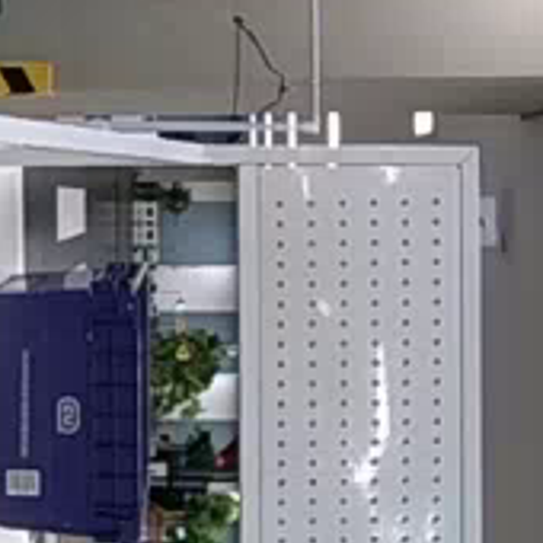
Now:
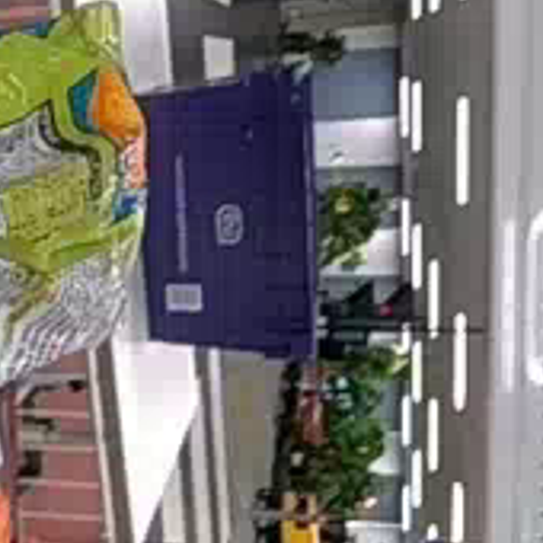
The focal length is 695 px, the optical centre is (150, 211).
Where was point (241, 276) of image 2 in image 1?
[76, 463]
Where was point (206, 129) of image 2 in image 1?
[51, 331]
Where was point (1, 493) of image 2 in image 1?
out of view
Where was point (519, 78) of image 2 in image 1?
[255, 403]
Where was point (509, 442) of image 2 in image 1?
out of view
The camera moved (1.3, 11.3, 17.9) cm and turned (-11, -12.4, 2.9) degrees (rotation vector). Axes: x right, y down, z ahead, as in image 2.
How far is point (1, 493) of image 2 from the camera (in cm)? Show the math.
In image 1: out of view, so can't triangulate
Estimated depth ≈ 41.5 cm
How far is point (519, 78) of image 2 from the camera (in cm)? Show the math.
In image 1: (255, 403)
Lens distortion: small
Corrected for the turn = (255, 403) rotated by (11, 12.4, -2.9) degrees = (417, 262)
Shift in y = 262 - 78 = 184 px
Pixels from centre = 262 - 211 = 51 px
Depth = (focal length · move down - pixels from centre · move ahead) / shift = (695 · 11.3 - 51 · 17.9) / 184 = (7853.5 - 912.9) / 184 = 6940.6 / 184 = 37.7 cm
